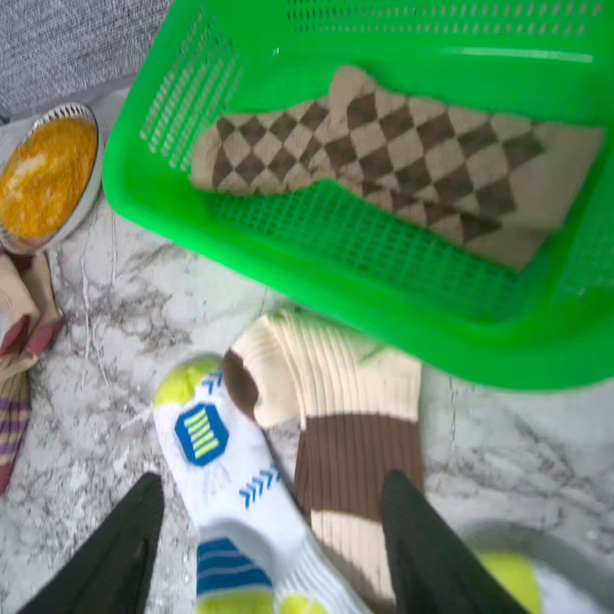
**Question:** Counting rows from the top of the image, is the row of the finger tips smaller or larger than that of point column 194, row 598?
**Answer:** Smaller.

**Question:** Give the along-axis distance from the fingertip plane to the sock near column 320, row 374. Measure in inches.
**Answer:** About 6.1 in.

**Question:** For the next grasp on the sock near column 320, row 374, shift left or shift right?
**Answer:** Right.

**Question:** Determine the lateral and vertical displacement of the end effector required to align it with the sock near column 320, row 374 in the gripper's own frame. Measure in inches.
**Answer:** 1.4 in to the right; 3.3 in down.

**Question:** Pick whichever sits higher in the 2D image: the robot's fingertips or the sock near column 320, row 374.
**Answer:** The sock near column 320, row 374.

